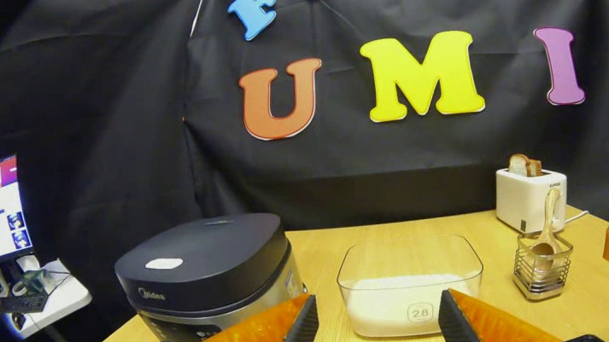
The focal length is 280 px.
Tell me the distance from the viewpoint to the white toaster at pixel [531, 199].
Approx. 41.3 centimetres.
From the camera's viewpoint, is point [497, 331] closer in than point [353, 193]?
Yes.
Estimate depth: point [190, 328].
Approx. 21.0 centimetres.
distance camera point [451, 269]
Approx. 33.5 centimetres.
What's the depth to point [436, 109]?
Approx. 67.3 centimetres.
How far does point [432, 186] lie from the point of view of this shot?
Approx. 71.0 centimetres.
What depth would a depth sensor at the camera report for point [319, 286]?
Approx. 47.6 centimetres.
